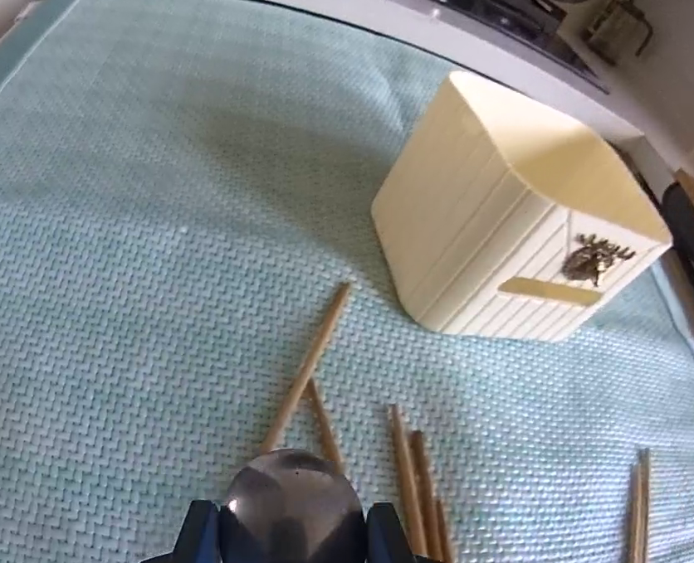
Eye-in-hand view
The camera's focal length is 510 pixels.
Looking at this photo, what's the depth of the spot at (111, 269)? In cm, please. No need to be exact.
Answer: 27 cm
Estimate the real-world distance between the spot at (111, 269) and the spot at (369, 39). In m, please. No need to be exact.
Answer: 0.49 m
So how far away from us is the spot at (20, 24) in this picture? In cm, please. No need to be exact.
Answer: 42 cm
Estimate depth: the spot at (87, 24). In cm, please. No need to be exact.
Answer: 45 cm
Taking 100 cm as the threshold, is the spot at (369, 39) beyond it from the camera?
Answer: no
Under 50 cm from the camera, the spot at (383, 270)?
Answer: yes
